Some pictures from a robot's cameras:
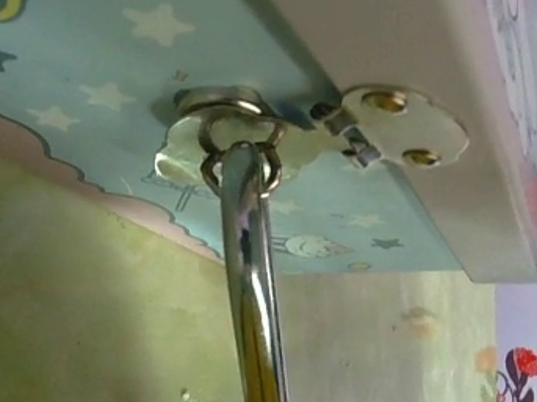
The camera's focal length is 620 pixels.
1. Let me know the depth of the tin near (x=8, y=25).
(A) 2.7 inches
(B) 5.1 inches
A
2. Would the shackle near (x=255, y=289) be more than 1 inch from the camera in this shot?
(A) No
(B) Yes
B
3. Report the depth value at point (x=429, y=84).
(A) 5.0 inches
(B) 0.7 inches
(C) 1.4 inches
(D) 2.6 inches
D
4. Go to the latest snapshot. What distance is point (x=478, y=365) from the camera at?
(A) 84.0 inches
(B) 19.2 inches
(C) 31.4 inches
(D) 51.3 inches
B
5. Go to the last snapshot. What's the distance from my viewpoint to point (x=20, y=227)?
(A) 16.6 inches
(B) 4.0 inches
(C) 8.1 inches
B
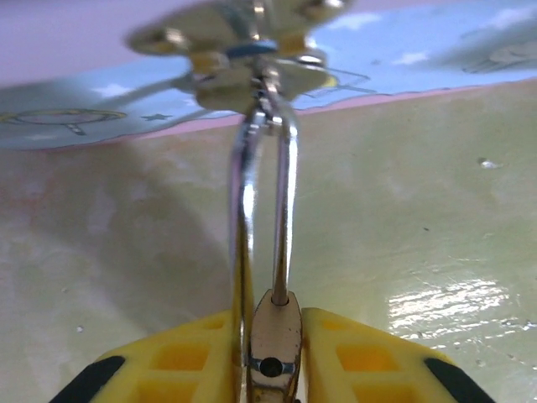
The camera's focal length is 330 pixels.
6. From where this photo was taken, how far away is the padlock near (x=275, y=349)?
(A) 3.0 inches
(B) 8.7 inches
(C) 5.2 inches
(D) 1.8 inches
A
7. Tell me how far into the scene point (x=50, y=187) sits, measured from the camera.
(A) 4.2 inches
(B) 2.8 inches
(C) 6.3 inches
A
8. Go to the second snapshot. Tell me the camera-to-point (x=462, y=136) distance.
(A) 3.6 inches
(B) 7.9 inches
A
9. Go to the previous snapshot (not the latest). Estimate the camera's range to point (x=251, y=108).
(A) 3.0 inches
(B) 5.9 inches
A
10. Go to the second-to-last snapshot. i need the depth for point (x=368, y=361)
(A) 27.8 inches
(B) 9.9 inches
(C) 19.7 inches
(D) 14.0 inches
B
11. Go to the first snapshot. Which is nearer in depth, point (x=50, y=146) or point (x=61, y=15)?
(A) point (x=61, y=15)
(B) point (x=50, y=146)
A
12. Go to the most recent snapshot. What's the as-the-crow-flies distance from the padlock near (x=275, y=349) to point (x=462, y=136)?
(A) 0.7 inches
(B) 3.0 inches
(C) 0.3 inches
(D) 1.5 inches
B
